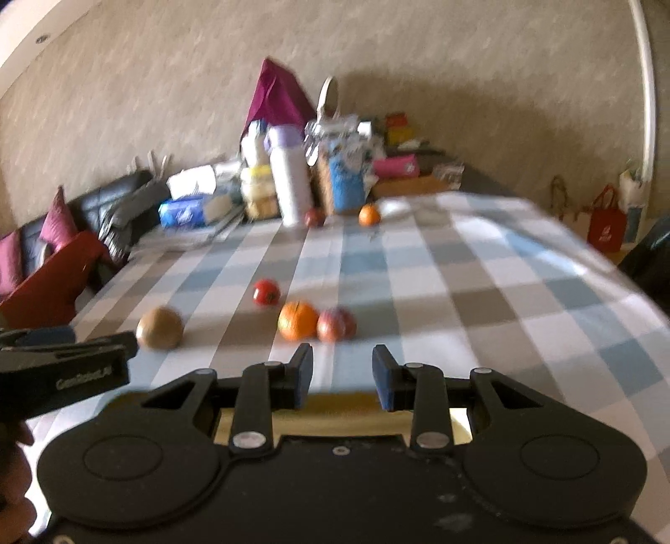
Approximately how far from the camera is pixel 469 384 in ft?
0.278

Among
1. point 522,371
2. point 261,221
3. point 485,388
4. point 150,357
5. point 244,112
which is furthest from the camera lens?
point 244,112

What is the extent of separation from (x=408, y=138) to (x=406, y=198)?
3.413ft

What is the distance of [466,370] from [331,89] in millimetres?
891

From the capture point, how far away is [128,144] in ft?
5.129

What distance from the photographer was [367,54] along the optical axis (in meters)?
1.332

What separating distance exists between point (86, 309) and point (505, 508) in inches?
24.85

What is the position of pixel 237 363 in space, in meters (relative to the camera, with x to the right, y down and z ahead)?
(-0.104, 0.088, 0.289)

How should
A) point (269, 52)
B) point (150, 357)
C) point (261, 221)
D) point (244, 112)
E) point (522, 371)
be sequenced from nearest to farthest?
point (522, 371), point (150, 357), point (261, 221), point (269, 52), point (244, 112)

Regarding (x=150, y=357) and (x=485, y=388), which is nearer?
(x=485, y=388)

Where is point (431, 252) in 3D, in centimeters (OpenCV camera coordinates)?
(12.6, -3.1, 43.4)

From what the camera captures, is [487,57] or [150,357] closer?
[150,357]

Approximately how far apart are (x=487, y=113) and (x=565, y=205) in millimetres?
810

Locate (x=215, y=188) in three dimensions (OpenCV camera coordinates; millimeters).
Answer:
(-294, -198, 662)

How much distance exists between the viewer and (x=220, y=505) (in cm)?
3.8

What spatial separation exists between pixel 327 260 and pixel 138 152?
1.894 m

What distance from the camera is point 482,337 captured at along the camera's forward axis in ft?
0.897

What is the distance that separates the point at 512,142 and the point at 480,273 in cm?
158.0

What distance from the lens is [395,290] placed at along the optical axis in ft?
1.197

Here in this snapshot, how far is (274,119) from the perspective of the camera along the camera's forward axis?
91.7 centimetres

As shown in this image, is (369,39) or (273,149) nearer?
(273,149)

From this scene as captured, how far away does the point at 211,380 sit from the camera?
80 mm

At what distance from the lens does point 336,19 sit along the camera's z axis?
1235 mm
